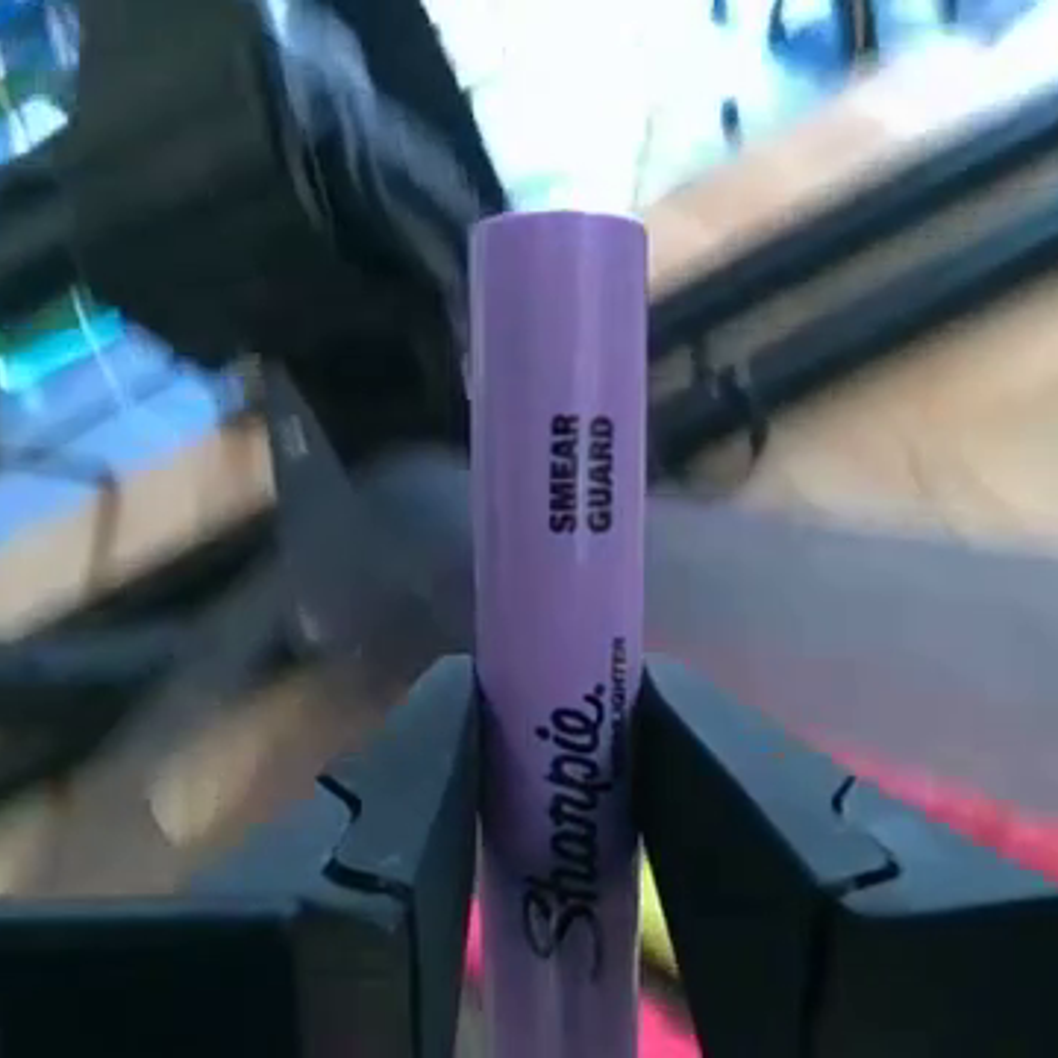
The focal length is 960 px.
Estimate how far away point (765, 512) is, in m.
0.267
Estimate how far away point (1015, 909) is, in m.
0.042
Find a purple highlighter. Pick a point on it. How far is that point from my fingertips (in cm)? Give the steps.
Where the fingertips would meet: pixel (564, 693), depth ~ 10.9 cm
Purple highlighter: pixel (556, 559), depth ~ 8.9 cm
Ahead = object depth - fingertip depth = 8.9 - 10.9 = -2.0 cm
Right of the fingertips ~ -0.3 cm
Down from the fingertips ~ -1.6 cm
Straight-line distance = sqrt(ahead**2 + right**2 + down**2) = sqrt((-2.0)**2 + (-0.3)**2 + (-1.6)**2) = 2.6 cm
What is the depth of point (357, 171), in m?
0.230
